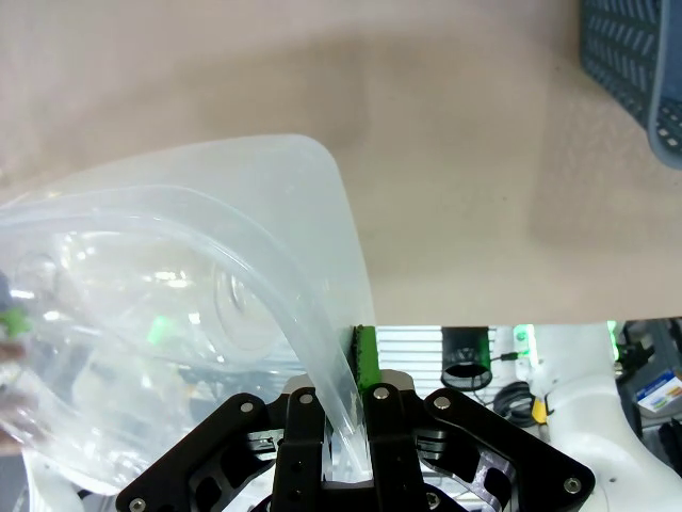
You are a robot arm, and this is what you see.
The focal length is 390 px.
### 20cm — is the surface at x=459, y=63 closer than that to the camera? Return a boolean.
False

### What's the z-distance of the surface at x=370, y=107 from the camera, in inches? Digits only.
10.9

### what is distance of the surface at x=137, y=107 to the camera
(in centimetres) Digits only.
30.1

